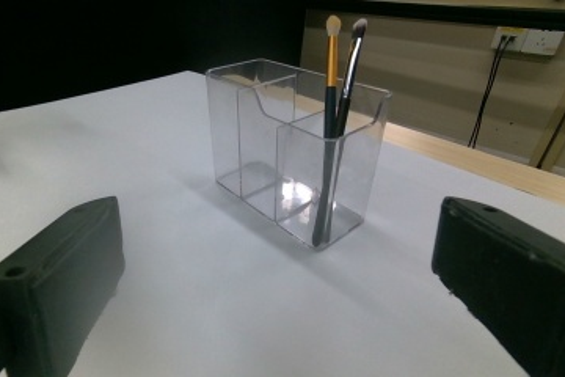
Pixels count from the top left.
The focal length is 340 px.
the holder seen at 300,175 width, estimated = 13.0 centimetres
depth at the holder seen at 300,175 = 21.6 centimetres
